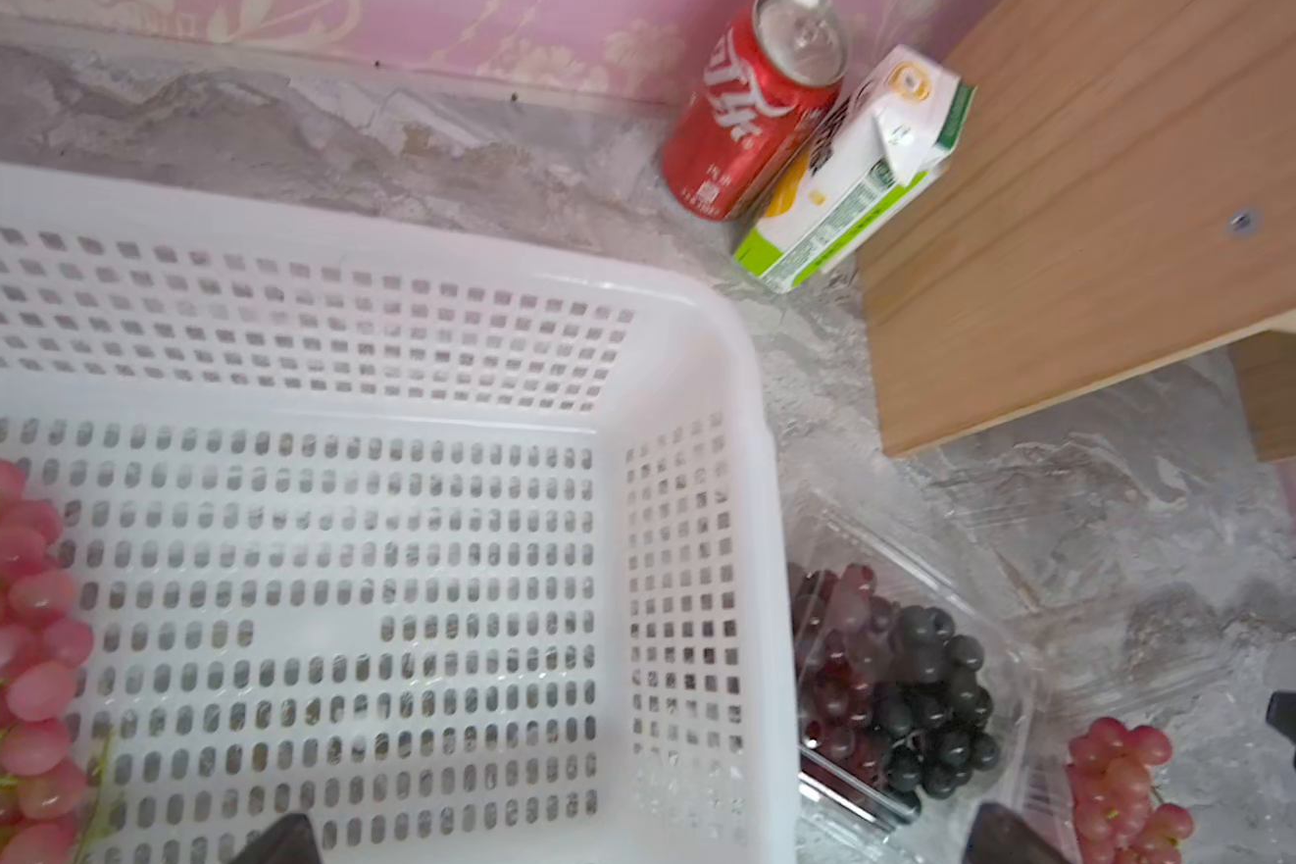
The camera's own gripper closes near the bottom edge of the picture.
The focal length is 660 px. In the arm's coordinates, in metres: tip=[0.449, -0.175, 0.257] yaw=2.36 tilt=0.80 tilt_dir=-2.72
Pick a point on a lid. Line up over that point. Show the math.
Lid: pixel (793, 16)
Where the gripper would land: (469, 713)
Gap right in the picture ≈ 0.120 m
Gap up in the picture ≈ 0.302 m
Picture right, in the arm's axes = (cos(yaw), sin(yaw)) = (cos(2.36), sin(2.36)) = (-0.710, 0.704)
Picture up, in the arm's axes = (-sin(yaw), cos(yaw)) = (-0.704, -0.710)
Move = gap right * picture right + gap up * picture up = 0.120 * (-0.710, 0.704) + 0.302 * (-0.704, -0.710) = (-0.298, -0.130) m
Target = tip + move = (0.449, -0.175) + (-0.298, -0.130) = (0.151, -0.305) m
Distance to move = sqrt((-0.298)^2 + (-0.130)^2) = 0.325 m
Already lined up (within 0.02 m)? 0.325 >= 0.02, so no
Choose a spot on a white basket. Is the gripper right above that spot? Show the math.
White basket: pixel (401, 457)
Where the gripper would land: (469, 713)
Gap right in the picture ≈ -0.039 m
Gap up in the picture ≈ 0.112 m
Picture right, in the arm's axes = (cos(yaw), sin(yaw)) = (cos(2.36), sin(2.36)) = (-0.710, 0.704)
Picture up, in the arm's axes = (-sin(yaw), cos(yaw)) = (-0.704, -0.710)
Move = gap right * picture right + gap up * picture up = -0.039 * (-0.710, 0.704) + 0.112 * (-0.704, -0.710) = (-0.051, -0.107) m
Target = tip + move = (0.449, -0.175) + (-0.051, -0.107) = (0.398, -0.282) m
Distance to move = sqrt((-0.051)^2 + (-0.107)^2) = 0.119 m
Lined up (within 0.02 m)? 0.119 >= 0.02, so no
